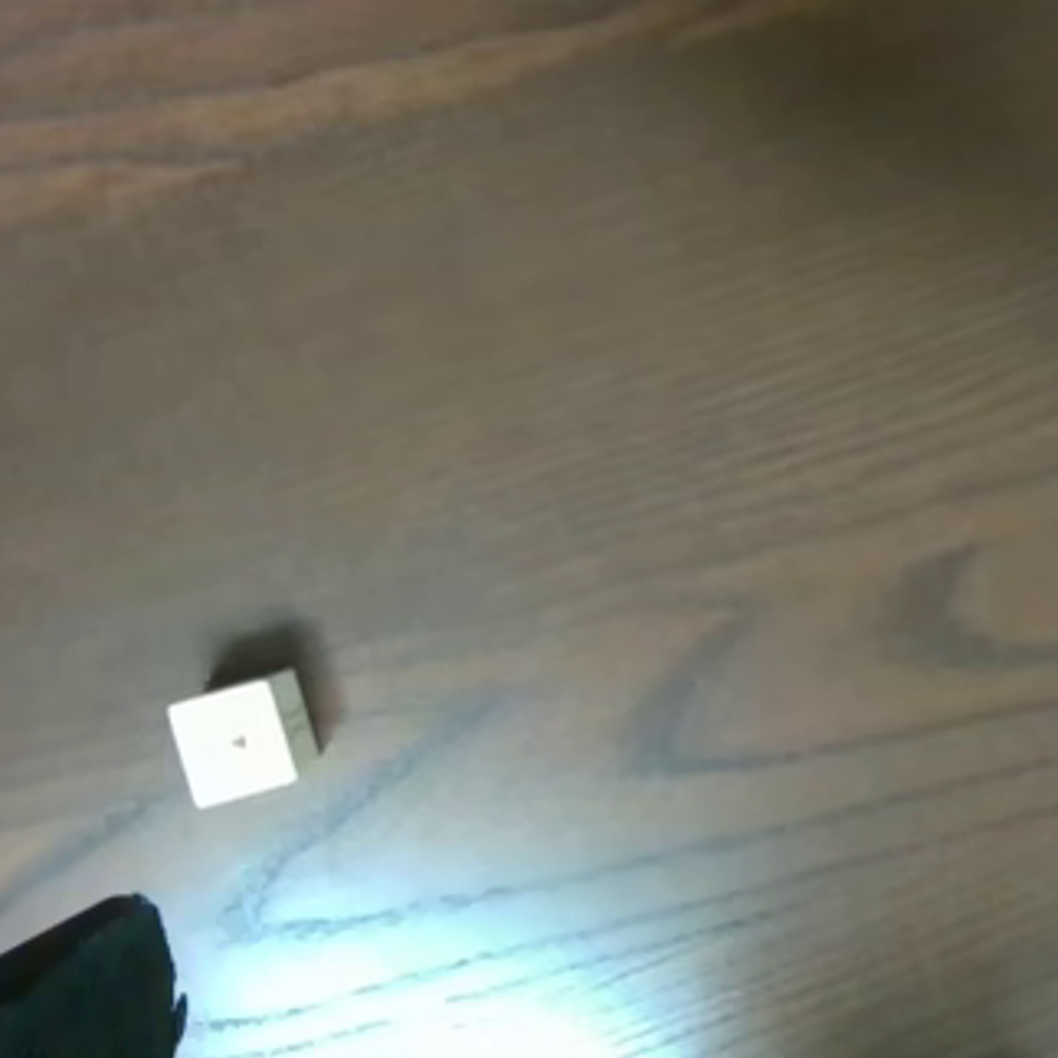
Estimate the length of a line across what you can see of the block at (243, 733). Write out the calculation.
Actual size: about 3.0 cm
Endpoints: (231, 690), (260, 791)
Size in pixels = sqrt((260 - 231)^2 + (791 - 690)^2) = 105 px
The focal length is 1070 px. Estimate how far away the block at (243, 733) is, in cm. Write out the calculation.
Depth = focal length * actual size / size in pixels = 1070 * 3.0 / 105 = 30.6 cm
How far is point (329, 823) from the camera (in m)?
0.335
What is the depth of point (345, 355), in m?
0.330
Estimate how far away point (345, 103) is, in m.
0.327
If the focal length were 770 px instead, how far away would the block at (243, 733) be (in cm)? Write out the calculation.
Depth = focal length * actual size / size in pixels = 770 * 3.0 / 105 = 22.0 cm
